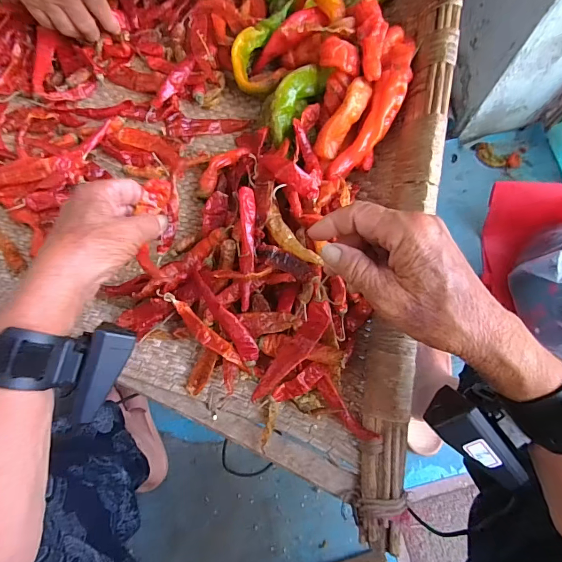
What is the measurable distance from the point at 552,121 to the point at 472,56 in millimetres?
262

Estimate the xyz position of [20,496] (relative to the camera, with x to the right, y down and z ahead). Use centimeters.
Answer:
(-15.2, 12.6, 21.8)

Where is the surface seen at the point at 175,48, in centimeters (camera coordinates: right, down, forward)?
(-12.7, -28.0, 45.0)

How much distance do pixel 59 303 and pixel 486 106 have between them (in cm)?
92.7

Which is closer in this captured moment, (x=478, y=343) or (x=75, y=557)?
(x=478, y=343)

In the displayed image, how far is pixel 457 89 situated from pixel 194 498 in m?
1.038

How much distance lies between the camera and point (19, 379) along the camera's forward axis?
0.224 meters

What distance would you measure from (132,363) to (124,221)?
0.131m

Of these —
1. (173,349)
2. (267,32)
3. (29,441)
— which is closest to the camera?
(29,441)

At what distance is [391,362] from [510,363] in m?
0.115

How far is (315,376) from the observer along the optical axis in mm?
322

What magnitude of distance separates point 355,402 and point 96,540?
234 mm

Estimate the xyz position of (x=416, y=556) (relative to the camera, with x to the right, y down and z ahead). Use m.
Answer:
(0.229, 0.465, 0.630)

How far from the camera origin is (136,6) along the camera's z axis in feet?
1.546

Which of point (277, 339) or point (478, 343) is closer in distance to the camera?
point (478, 343)

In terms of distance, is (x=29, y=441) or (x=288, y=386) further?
(x=288, y=386)

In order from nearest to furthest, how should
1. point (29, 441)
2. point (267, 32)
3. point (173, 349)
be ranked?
point (29, 441) < point (173, 349) < point (267, 32)

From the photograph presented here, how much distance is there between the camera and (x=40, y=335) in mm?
235

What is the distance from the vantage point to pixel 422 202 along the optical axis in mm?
329

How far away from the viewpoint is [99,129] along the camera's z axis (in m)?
0.413

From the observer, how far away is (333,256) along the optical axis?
0.809 feet

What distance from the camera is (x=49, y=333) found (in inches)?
9.48

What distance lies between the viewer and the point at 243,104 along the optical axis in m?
0.456
